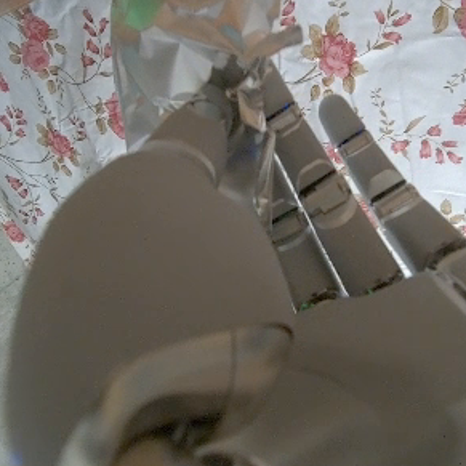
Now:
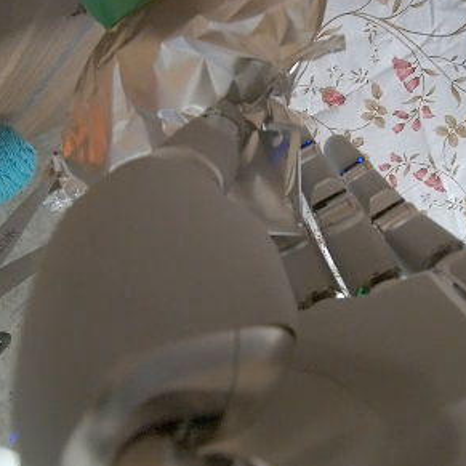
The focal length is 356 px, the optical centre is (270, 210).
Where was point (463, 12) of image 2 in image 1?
[303, 66]
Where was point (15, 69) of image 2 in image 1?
out of view
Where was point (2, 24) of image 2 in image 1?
out of view
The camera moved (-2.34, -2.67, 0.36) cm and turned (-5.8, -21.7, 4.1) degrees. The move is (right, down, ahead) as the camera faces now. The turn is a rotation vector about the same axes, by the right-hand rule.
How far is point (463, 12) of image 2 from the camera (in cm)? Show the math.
Match in image 1: (303, 66)
Lens distortion: small, but non-square pixels can throw off triangulation
Depth ≈ 45.9 cm
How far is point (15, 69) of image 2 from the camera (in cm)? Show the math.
Match in image 1: out of view, so can't triangulate
Depth ≈ 41.3 cm
